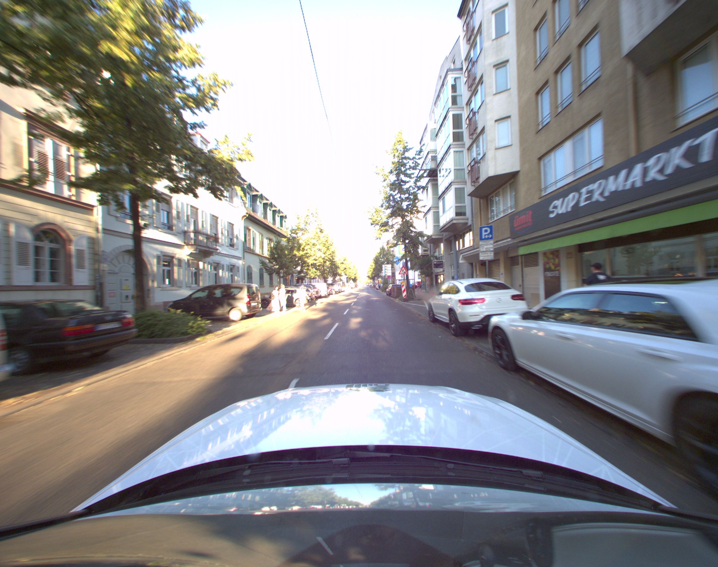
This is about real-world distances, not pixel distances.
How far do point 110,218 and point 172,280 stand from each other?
5.14 metres

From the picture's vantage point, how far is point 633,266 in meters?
9.61

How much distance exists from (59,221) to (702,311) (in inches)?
683

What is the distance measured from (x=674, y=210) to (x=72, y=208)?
19626mm

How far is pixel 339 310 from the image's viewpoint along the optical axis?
1618 centimetres

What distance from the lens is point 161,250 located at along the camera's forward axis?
16027mm

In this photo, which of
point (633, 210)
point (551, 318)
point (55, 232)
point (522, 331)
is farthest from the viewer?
point (55, 232)

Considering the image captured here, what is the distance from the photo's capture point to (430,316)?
10.8 metres

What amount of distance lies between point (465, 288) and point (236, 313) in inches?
407

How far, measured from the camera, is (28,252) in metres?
9.69

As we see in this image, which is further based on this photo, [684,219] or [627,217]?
[627,217]

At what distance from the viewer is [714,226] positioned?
5.89 metres

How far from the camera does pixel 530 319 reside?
403 centimetres

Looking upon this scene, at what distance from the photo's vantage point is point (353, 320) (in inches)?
441

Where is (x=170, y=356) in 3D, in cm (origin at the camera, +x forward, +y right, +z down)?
(661, -476, 181)

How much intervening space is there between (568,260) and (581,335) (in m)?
8.84

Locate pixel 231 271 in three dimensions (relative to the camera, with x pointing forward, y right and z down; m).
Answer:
(25.01, -12.32, -0.99)

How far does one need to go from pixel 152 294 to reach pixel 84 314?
419 inches

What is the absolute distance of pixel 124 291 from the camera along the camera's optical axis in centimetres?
1376

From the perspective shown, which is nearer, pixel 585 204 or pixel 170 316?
pixel 585 204

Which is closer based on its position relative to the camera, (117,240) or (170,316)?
(170,316)

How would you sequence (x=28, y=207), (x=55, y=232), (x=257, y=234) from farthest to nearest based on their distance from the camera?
(x=257, y=234), (x=55, y=232), (x=28, y=207)

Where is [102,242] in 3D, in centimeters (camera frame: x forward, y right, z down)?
(1246, -1211, -180)
